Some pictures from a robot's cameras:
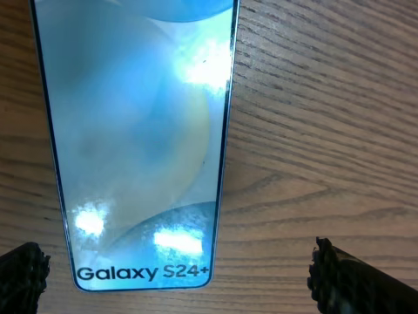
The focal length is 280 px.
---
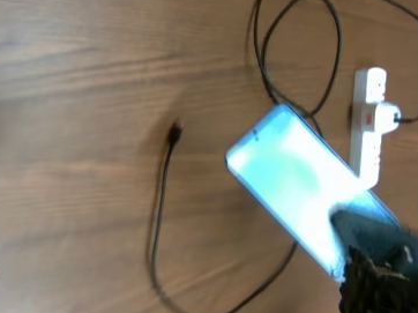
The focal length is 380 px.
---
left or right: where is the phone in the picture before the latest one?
Left
